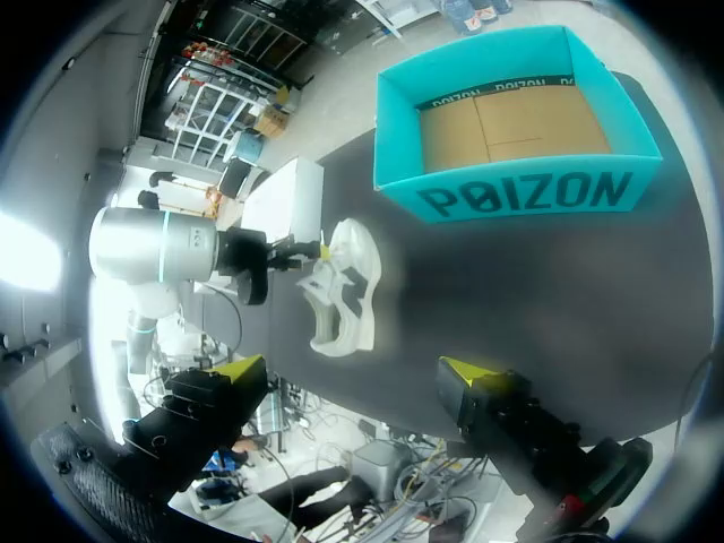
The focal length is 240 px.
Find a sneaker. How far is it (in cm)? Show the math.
Position in the image: (353, 289)
Endpoints: (331, 355), (345, 220)
Span in pixels = sqrt((345 - 331)^2 + (355 - 220)^2) = 136 px
True span: about 27.8 cm
Depth = focal length * true span / span in pixels = 240 * 27.8 / 136 = 49.1 cm
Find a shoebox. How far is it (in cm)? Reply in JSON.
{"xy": [503, 123], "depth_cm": 31.6}
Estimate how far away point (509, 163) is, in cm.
19.3
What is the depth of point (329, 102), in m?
2.158
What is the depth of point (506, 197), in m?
0.263
